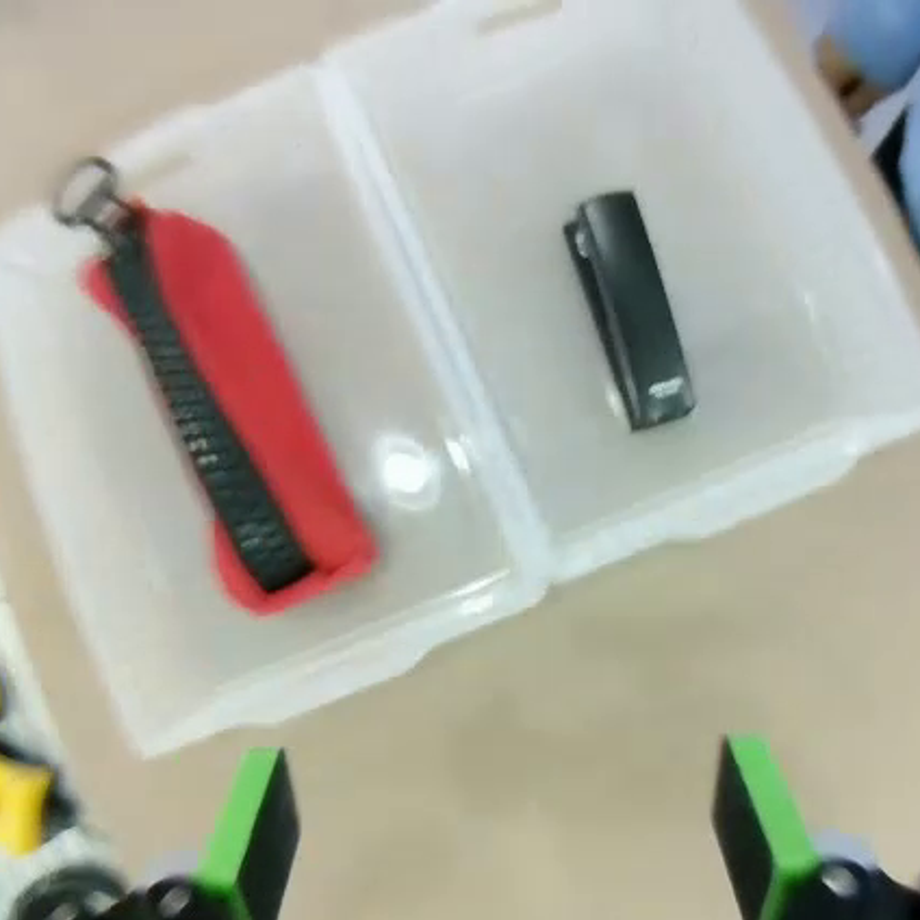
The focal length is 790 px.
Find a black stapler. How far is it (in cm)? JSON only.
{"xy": [610, 248], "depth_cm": 35.6}
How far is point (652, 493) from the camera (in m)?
0.410
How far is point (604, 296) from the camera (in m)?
0.366
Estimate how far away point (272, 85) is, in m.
0.340
